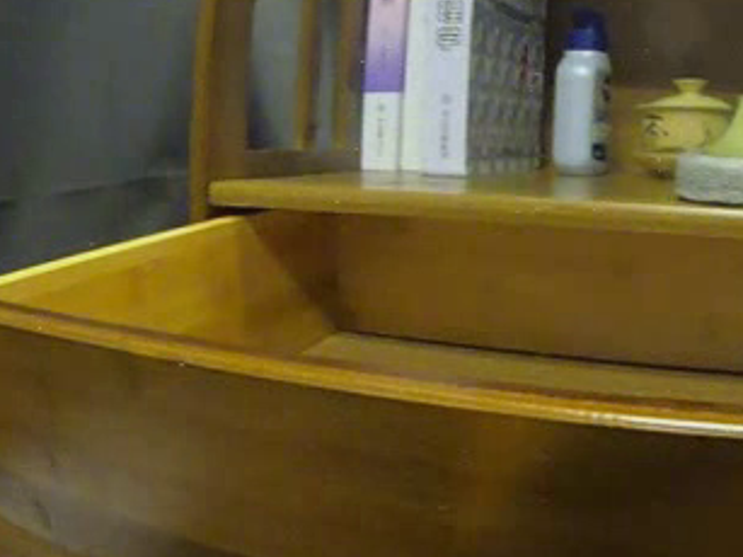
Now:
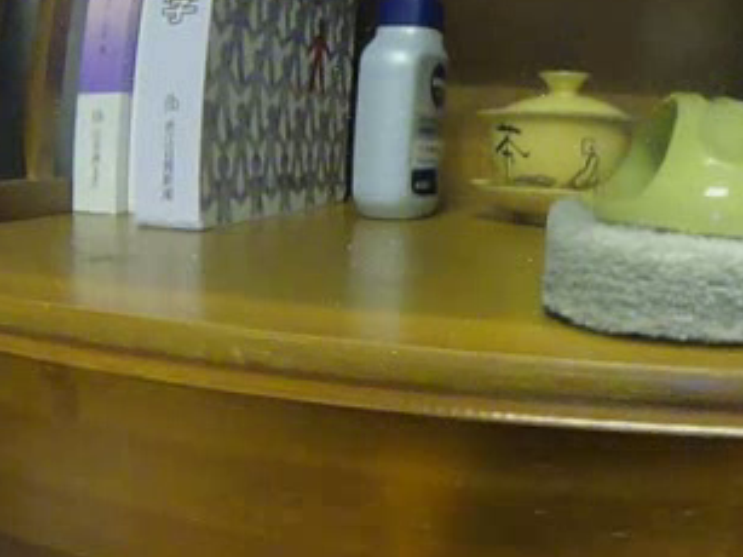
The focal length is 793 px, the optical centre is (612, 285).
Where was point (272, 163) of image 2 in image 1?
[500, 139]
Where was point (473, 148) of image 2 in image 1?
[631, 130]
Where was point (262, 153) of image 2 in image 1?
[495, 133]
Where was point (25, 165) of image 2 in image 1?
[335, 137]
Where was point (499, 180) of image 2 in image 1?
[649, 150]
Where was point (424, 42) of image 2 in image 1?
[597, 60]
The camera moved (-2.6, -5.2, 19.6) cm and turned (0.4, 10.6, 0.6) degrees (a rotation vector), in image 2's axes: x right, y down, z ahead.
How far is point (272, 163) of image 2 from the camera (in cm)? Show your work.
In image 1: (500, 139)
Lens distortion: too large to triangulate
Estimated depth: about 33.9 cm
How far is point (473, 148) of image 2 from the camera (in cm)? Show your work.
In image 1: (631, 130)
Lens distortion: too large to triangulate
Estimated depth: about 45.6 cm
